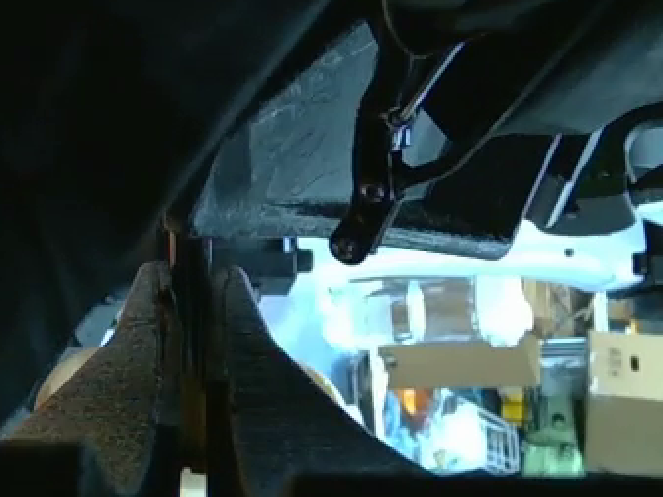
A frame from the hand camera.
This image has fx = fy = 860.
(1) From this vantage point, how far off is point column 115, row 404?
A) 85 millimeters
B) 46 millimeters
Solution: A
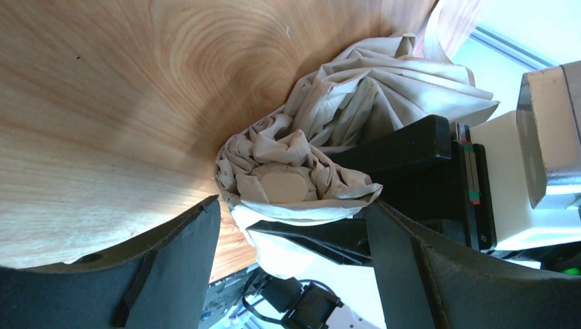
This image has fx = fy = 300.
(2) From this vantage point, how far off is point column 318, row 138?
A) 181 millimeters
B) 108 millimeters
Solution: A
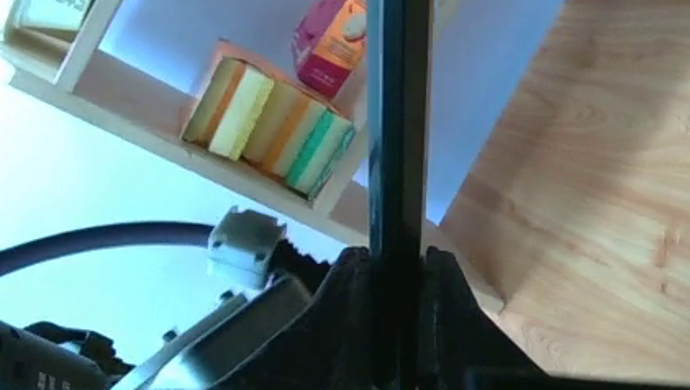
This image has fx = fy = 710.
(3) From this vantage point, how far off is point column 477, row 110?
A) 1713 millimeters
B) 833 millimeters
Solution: B
